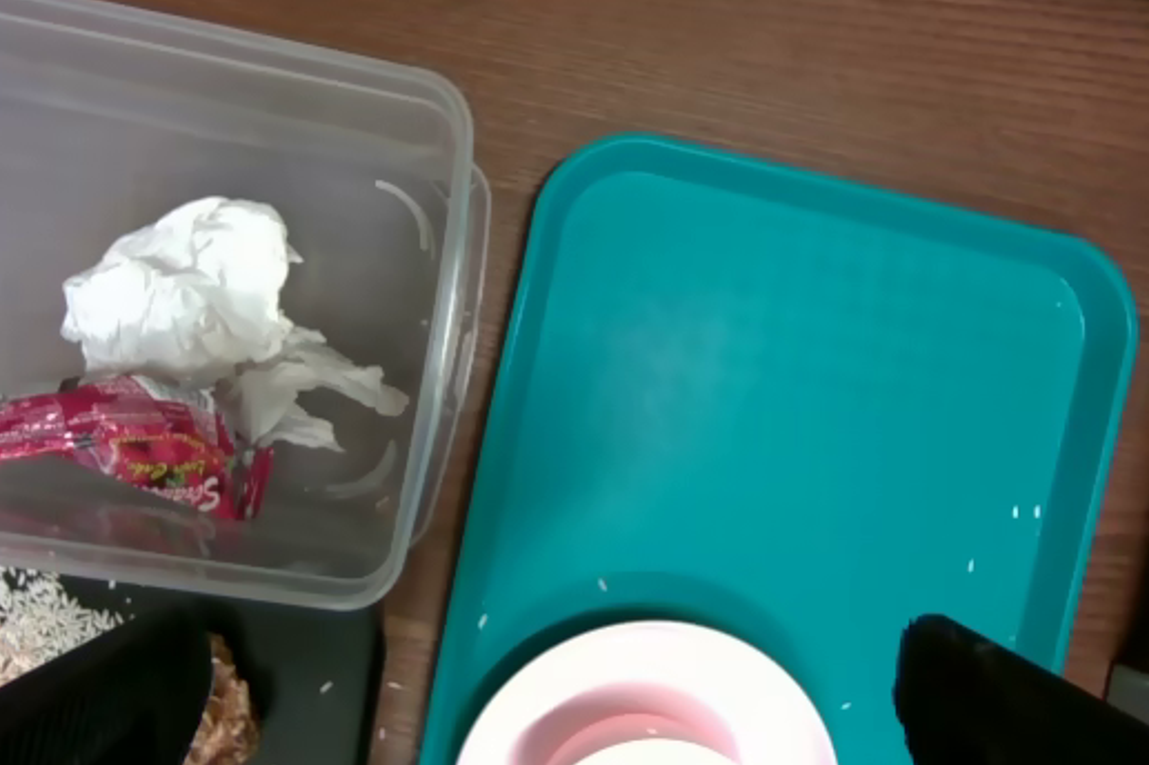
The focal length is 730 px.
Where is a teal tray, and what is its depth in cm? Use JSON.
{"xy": [816, 363], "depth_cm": 35.7}
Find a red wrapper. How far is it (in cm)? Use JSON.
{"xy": [141, 430], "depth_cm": 28.6}
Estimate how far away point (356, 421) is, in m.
0.336
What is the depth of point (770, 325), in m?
0.355
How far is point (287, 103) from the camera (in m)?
0.309
